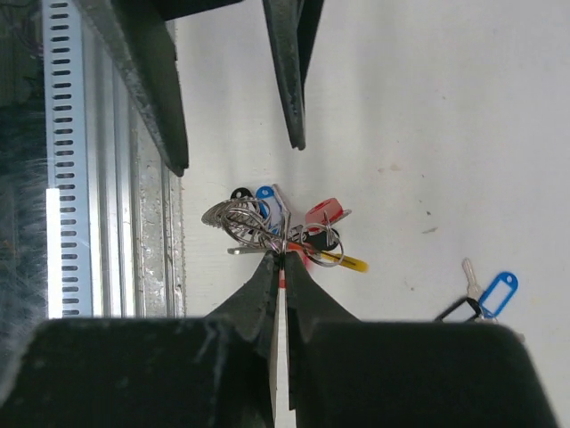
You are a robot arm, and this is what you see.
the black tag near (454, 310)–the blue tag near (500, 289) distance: 49 millimetres
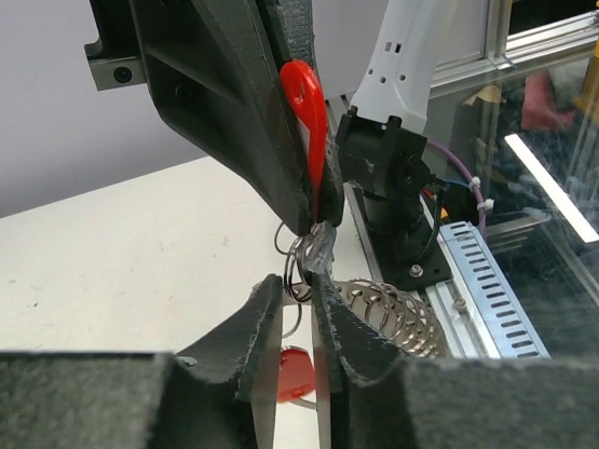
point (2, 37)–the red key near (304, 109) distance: 674 millimetres
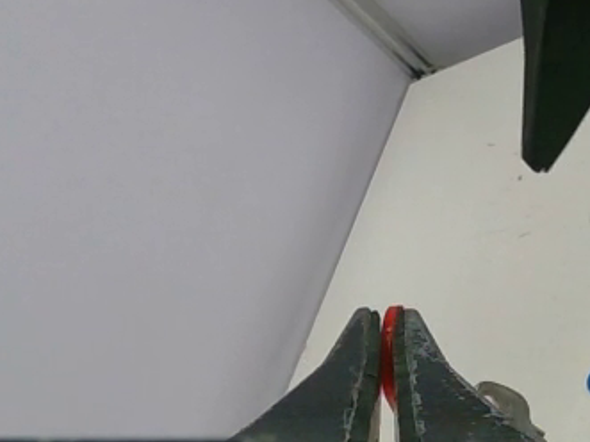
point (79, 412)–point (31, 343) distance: 81 millimetres
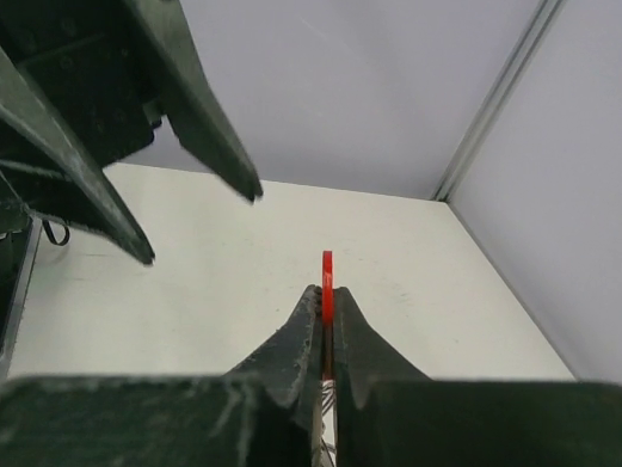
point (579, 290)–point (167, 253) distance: 605 millimetres
